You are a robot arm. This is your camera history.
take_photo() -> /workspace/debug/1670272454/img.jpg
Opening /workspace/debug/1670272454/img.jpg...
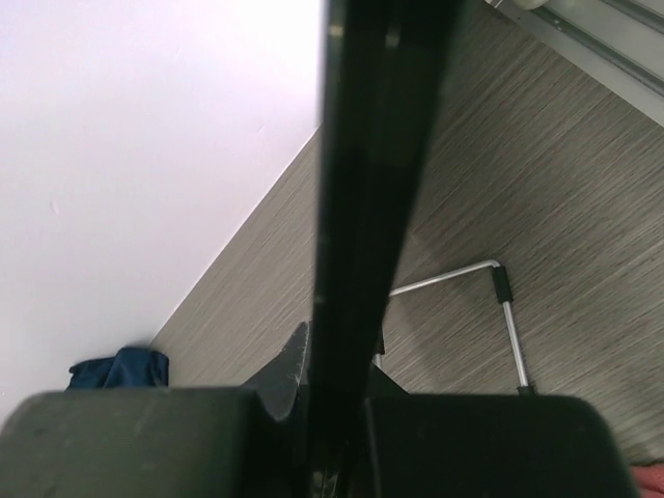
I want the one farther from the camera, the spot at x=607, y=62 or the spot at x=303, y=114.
The spot at x=303, y=114
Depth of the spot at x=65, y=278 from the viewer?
About 22.5 in
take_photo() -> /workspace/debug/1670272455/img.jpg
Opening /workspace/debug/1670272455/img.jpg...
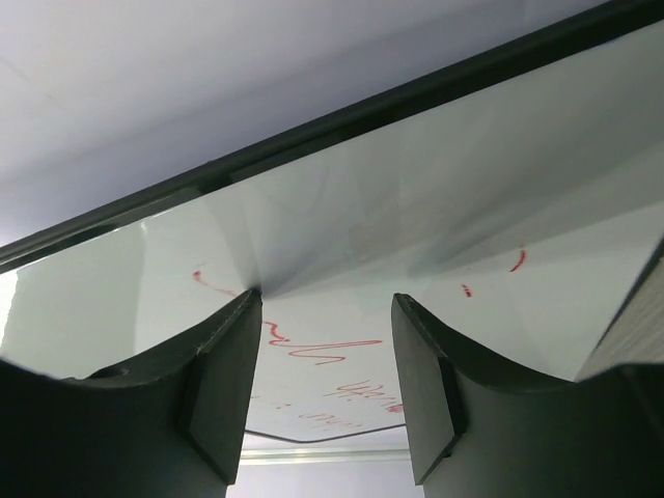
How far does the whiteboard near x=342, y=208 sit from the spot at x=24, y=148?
About 3.6 in
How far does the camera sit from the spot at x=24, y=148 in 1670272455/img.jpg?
About 4.4 in
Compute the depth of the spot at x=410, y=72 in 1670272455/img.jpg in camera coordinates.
About 3.6 in
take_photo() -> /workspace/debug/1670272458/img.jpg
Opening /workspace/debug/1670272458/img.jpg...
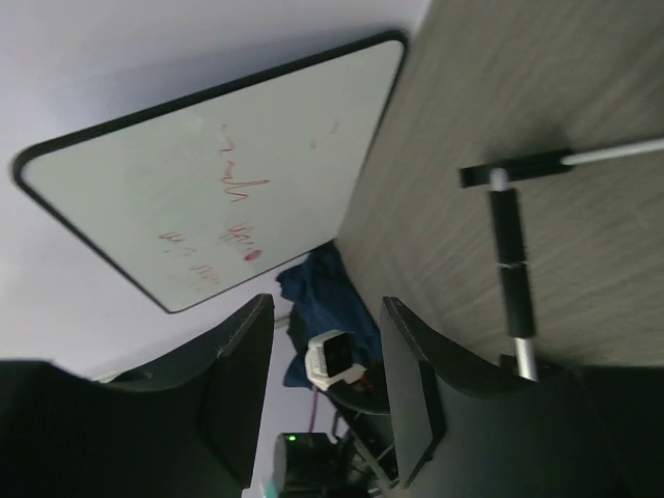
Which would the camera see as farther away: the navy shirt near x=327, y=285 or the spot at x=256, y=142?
The navy shirt near x=327, y=285
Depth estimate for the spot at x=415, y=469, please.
About 3.5 in
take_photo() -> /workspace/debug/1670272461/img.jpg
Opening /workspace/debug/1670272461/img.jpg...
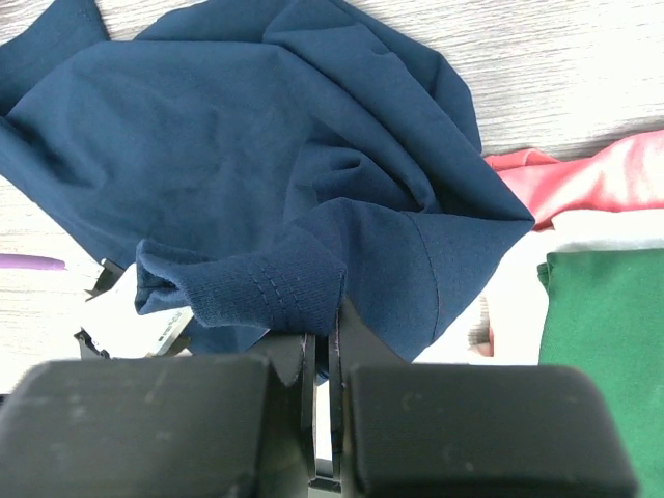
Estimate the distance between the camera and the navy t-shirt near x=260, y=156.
About 11.8 in
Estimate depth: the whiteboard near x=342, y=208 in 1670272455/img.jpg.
About 4.7 in
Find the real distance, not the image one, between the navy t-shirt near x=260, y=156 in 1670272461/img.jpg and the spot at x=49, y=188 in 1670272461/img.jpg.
About 6.6 in
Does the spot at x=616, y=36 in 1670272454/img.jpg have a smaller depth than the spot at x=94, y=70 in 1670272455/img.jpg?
No
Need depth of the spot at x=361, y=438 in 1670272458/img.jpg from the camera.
About 14.2 in
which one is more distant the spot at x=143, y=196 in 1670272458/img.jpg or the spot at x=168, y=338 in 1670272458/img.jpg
The spot at x=168, y=338 in 1670272458/img.jpg
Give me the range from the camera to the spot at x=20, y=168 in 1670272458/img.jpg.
About 9.4 in
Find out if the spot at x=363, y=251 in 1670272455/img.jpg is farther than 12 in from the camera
No
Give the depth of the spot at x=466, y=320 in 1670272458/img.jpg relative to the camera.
About 14.6 in
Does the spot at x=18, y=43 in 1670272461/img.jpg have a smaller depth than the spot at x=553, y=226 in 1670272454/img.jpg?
No
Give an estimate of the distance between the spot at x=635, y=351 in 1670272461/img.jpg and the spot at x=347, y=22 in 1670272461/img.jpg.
About 9.3 in
